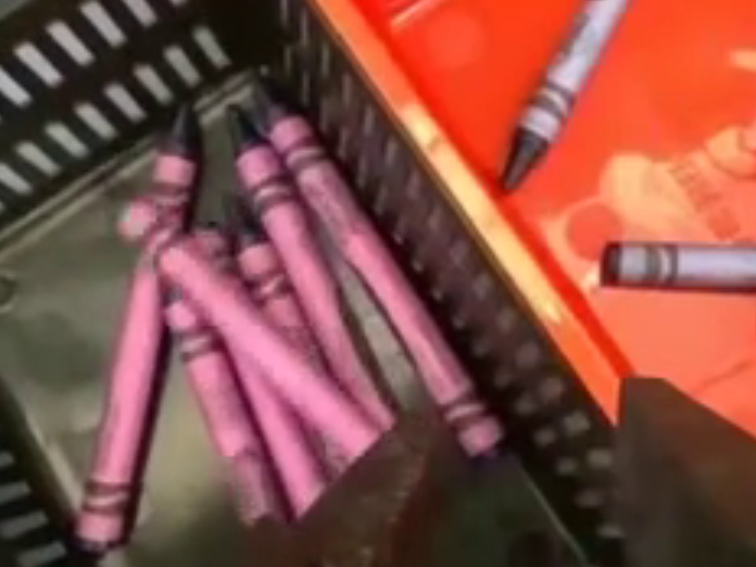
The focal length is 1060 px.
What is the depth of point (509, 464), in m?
0.211
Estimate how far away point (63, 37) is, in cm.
20.0
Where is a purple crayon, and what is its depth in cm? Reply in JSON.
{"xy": [330, 200], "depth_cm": 21.4}
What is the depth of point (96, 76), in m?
0.203
